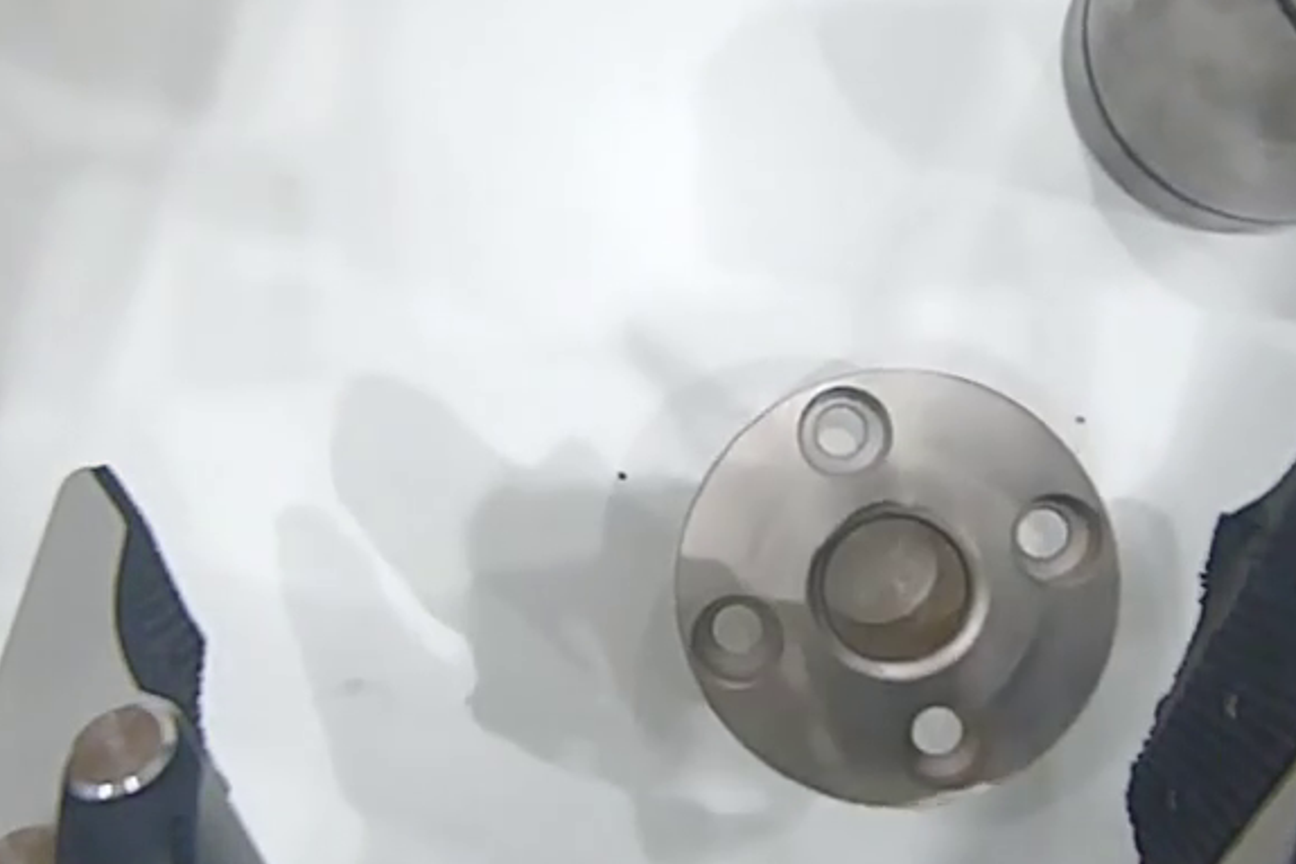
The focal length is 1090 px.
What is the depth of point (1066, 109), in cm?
15.6
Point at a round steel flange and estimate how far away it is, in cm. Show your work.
Location: (892, 556)
Endpoints: (676, 587), (1116, 587)
Size in pixels = 1116 - 676 = 440 px
True size ~ 5.6 cm
Depth = focal length * true size / size in pixels = 1090 * 5.6 / 440 = 13.9 cm
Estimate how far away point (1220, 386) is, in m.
0.15
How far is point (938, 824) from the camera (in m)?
0.16
